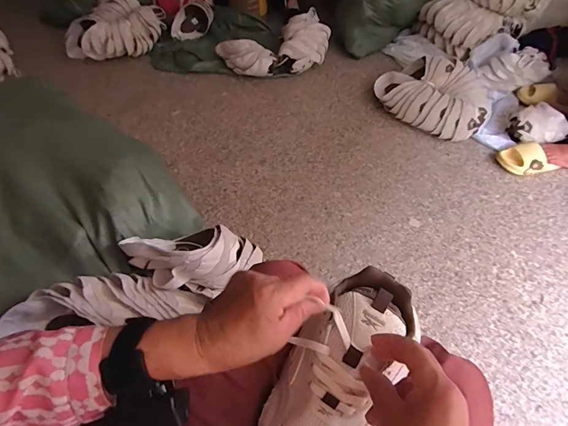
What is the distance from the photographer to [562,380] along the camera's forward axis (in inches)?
31.12

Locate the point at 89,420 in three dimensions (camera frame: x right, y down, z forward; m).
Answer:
(-0.178, 0.189, 0.315)

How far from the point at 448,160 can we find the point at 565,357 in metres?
0.67

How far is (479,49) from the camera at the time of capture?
155.2 cm

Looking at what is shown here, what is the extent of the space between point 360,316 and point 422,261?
0.68 metres

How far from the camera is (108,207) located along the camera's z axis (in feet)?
2.49

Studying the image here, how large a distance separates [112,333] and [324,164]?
0.97m

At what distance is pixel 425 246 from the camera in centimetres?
99.6

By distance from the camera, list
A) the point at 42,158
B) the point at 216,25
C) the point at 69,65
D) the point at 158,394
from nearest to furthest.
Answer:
the point at 158,394 → the point at 42,158 → the point at 69,65 → the point at 216,25

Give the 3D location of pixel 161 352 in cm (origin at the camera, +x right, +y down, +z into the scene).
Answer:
(-10.1, 11.4, 28.4)

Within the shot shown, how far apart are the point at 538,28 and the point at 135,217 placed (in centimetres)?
200.5

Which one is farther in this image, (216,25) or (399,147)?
(216,25)

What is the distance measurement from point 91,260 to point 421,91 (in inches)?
47.72

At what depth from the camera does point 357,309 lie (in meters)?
0.36

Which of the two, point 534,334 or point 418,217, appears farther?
point 418,217

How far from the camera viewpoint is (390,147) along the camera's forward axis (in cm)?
125.0

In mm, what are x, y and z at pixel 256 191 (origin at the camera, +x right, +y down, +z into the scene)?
(-88, -70, 1112)

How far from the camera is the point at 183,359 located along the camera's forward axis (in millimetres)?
289

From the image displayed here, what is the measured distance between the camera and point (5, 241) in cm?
71.1

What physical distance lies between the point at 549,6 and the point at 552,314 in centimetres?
151.6

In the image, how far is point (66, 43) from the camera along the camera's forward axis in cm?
140.5

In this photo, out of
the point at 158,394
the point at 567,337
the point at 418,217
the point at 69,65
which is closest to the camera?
the point at 158,394

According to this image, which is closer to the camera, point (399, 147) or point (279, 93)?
point (399, 147)
